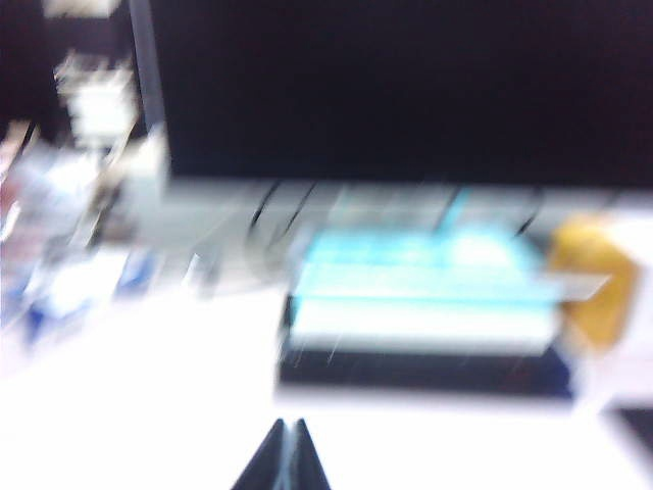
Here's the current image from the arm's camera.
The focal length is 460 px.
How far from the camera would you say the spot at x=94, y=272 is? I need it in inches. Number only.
23.2
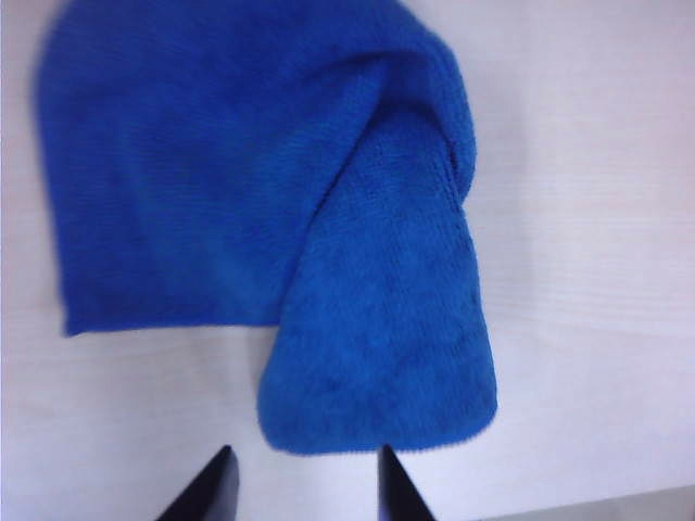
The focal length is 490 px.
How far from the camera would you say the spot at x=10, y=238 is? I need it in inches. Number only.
8.0
